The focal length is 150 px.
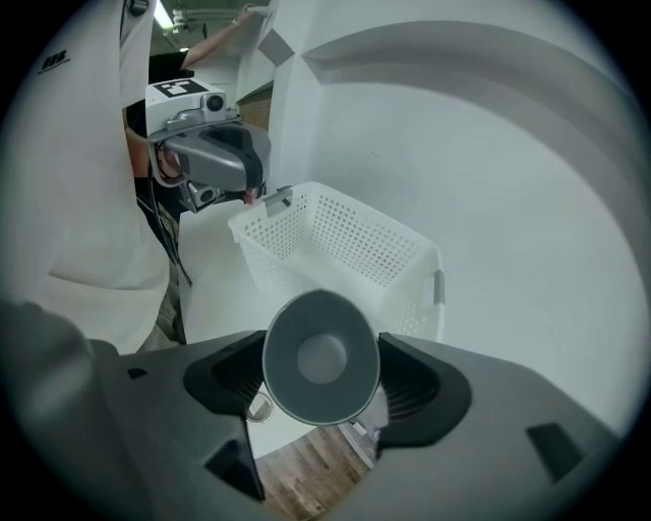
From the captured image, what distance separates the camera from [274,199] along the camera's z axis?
301 mm

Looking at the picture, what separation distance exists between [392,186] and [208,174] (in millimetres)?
612

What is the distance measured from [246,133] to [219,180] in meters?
0.07

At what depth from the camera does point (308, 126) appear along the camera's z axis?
0.82 metres

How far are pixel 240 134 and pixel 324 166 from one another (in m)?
0.88

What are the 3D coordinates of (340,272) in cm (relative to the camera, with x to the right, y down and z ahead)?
(4.6, 5.0, 48.6)

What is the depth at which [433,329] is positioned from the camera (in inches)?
7.44

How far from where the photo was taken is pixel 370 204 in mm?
667

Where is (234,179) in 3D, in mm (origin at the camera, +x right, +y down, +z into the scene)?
(-59, -50, 84)

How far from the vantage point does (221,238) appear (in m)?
0.47

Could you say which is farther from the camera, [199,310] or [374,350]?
[199,310]

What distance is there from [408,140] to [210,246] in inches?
30.22

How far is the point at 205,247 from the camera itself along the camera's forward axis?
1.413 ft

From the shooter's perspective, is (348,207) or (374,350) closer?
(374,350)

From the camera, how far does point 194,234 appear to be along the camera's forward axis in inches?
17.64

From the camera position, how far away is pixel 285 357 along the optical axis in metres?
0.07

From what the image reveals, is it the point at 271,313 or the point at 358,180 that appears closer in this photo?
the point at 271,313
